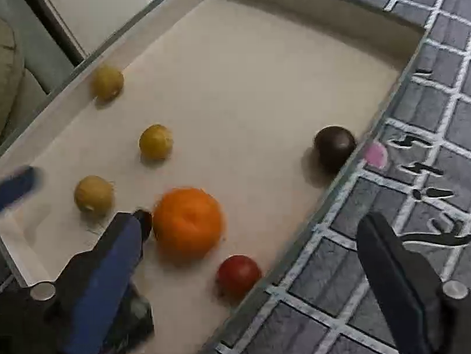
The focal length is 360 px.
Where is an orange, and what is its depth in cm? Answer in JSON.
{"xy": [186, 215], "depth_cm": 17.2}
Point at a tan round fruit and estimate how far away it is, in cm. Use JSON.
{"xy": [92, 191], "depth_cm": 20.1}
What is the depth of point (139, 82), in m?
0.280
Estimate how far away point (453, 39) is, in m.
0.247
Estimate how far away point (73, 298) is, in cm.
6.8
